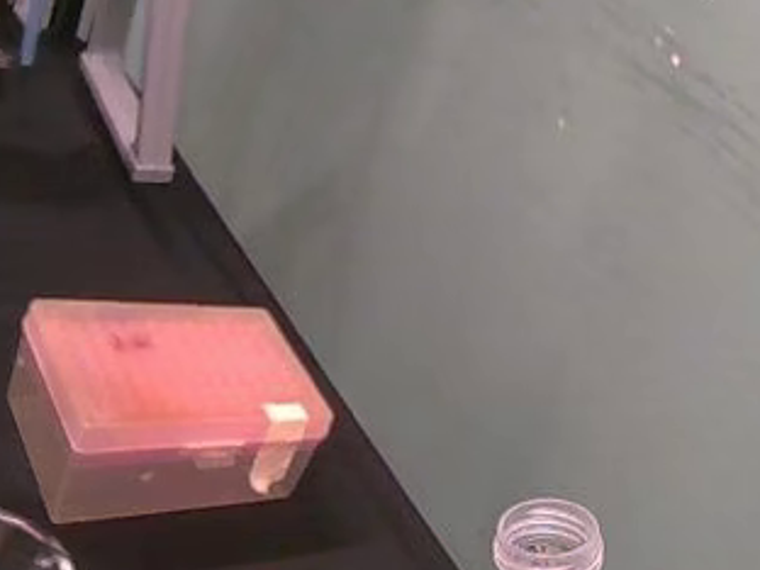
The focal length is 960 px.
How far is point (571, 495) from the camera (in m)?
0.874
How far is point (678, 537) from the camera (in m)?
0.793
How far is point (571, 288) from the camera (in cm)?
87.5
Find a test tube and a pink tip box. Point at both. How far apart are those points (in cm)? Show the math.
Test tube: pixel (549, 546), depth: about 14.9 cm
Pink tip box: pixel (149, 405), depth: about 38.6 cm
Gap across the image: about 15.0 cm
Depth gap = 38.6 - 14.9 = 23.7 cm
Straight-line distance = sqrt(gap across the image^2 + depth gap^2) = sqrt(15.0^2 + 23.7^2) = 28.0 cm
